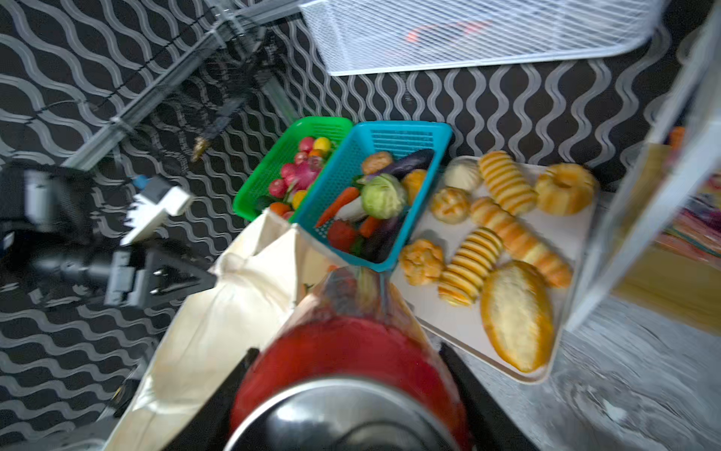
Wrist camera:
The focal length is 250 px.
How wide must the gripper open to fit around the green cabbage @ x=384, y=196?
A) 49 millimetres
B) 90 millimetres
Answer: B
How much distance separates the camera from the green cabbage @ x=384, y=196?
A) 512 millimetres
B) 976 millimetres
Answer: A
